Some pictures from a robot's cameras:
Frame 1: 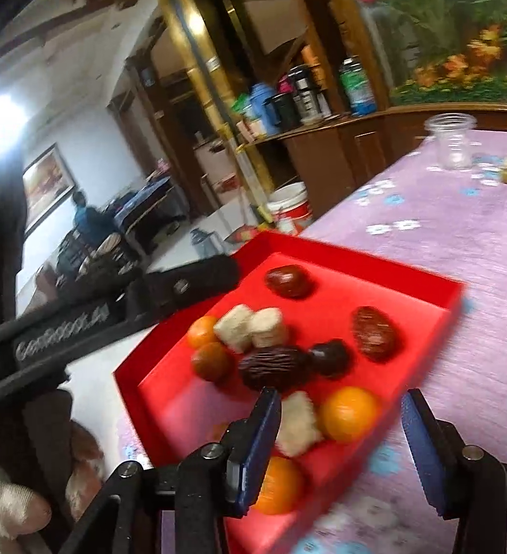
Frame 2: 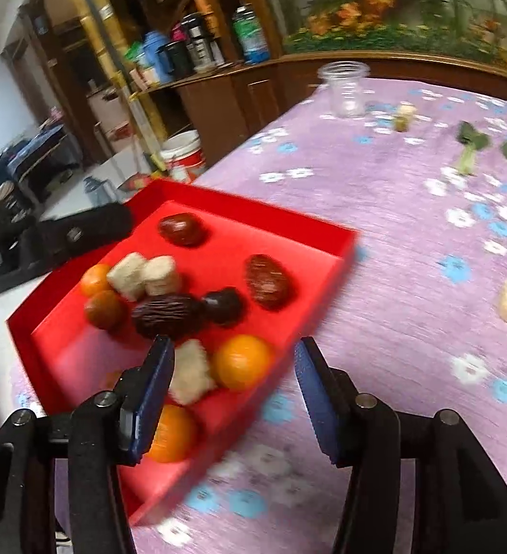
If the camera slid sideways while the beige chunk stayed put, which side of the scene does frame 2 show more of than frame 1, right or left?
right
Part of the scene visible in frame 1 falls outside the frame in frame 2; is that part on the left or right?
left
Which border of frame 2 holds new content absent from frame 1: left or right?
right
